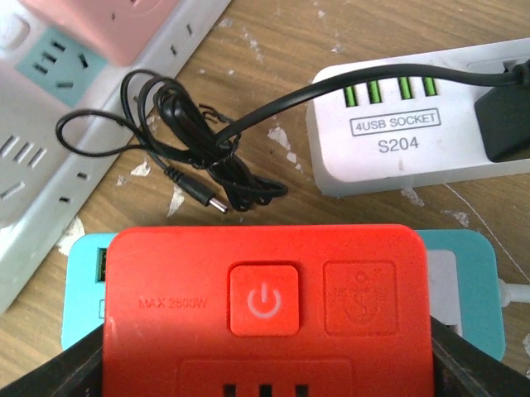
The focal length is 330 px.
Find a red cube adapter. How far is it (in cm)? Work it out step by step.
Position in the image: (271, 310)
Opposite edges: (106, 310), (428, 310)
Size in pixels = 428 - 106 = 322 px
Physical size ≈ 5.7 cm
Distance = focal length · physical size / size in pixels = 330 · 5.7 / 322 = 5.8 cm
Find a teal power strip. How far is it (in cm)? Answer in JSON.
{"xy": [481, 312], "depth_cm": 11.1}
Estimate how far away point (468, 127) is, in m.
0.122
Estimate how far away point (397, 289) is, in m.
0.057
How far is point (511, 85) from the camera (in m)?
0.103
